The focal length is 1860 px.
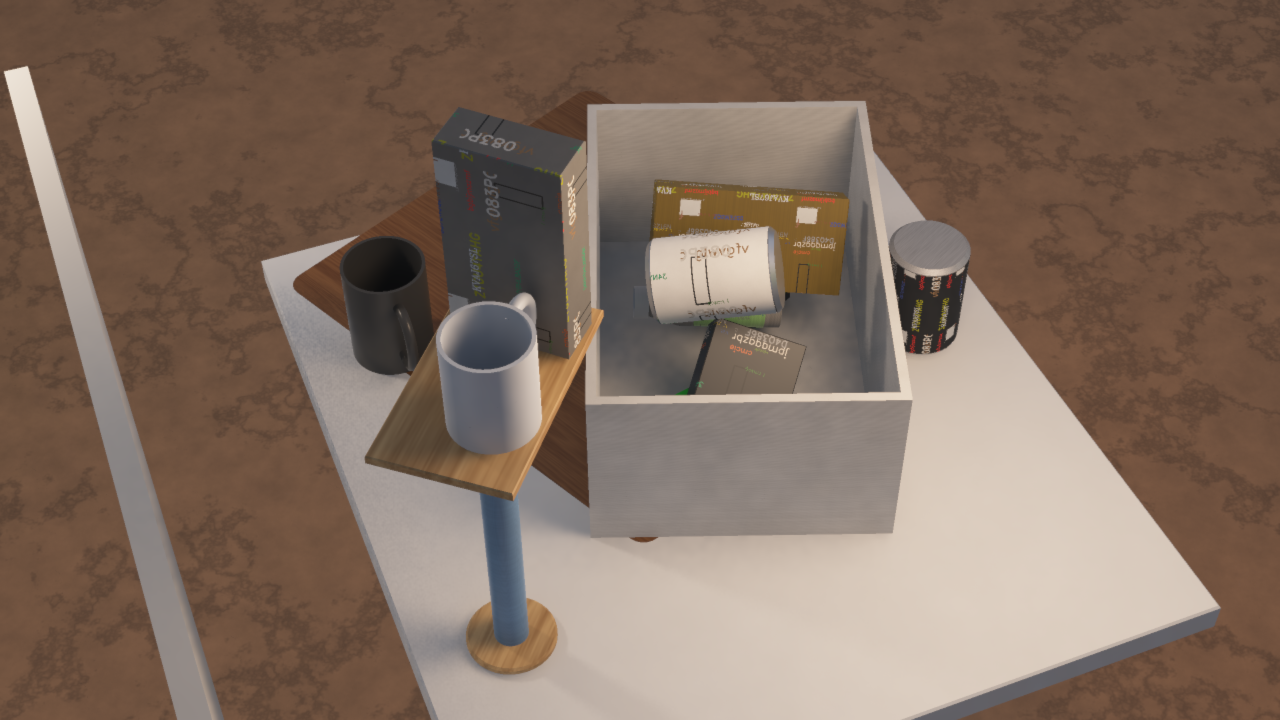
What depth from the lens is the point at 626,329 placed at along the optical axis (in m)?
1.767

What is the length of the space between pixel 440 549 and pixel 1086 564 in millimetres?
550

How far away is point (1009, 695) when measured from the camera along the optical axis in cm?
150.8

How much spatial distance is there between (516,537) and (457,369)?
25.2 cm

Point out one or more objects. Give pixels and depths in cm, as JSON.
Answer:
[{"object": "can", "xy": [929, 283], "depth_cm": 167.4}]

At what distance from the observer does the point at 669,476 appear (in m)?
1.540

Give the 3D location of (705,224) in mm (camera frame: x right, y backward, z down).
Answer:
(59, -1660, -121)

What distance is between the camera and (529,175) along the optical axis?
3.948ft

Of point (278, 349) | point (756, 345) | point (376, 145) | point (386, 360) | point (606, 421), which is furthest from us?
point (376, 145)

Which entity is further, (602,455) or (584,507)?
(584,507)

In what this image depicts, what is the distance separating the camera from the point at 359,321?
1.690 meters

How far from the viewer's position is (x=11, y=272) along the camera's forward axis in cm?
309.8

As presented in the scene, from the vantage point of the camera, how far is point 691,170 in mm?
1786

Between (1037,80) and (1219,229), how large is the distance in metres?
0.481

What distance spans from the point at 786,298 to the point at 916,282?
157mm

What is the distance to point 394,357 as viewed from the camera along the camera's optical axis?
171.5cm

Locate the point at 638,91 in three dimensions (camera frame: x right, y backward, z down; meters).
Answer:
(-0.003, -3.426, -0.495)

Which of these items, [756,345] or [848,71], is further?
[848,71]
